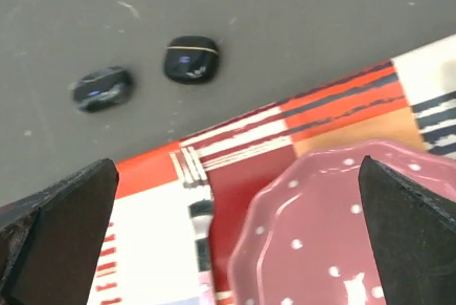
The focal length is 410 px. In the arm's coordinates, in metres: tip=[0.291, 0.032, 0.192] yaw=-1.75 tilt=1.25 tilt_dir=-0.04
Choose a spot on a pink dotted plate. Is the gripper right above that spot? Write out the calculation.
Pink dotted plate: at (309, 301)
Spot straight below the gripper: (334, 213)
Error right in the image ~ -0.023 m
Error up in the image ~ -0.059 m
Image right, in the arm's axes = (cos(yaw), sin(yaw)) = (cos(-1.75), sin(-1.75)) = (-0.178, -0.984)
Image up, in the arm's axes = (-sin(yaw), cos(yaw)) = (0.984, -0.178)
Move = error right * image right + error up * image up = -0.023 * (-0.178, -0.984) + (-0.059) * (0.984, -0.178) = (-0.054, 0.033) m
New position = tip + move = (0.291, 0.032) + (-0.054, 0.033) = (0.237, 0.065) m
Length of the move = sqrt((-0.054)**2 + 0.033**2) = 0.063 m
Lined up (within 0.02 m)? 0.063 >= 0.02, so no
